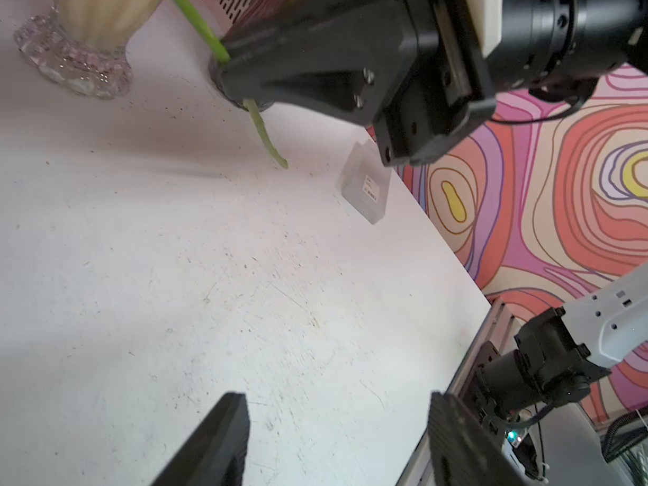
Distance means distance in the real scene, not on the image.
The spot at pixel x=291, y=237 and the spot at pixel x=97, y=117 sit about 21cm from each other.
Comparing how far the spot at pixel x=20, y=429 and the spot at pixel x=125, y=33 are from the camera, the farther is the spot at pixel x=125, y=33.
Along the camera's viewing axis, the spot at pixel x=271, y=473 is 26cm out.
